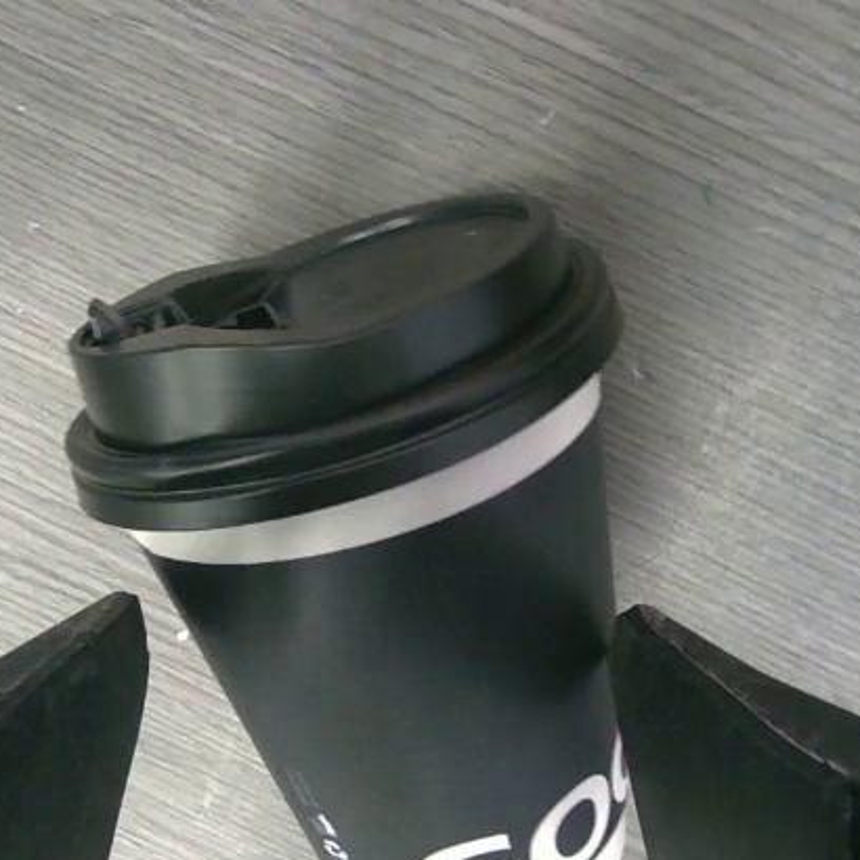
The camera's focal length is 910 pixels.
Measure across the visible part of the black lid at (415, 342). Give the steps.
True size ≈ 8.3 cm
Edges: (69, 442), (607, 287)
Size in pixels = √((607 - 69)² + (442 - 287)²) = 560 px
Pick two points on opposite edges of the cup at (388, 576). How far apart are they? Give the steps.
True size ≈ 7.1 cm
Edges: (162, 581), (611, 573)
Size in pixels = √((611 - 162)² + (581 - 573)²) = 449 px
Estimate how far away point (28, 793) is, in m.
0.101
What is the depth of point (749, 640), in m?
0.202
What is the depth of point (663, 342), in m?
0.184
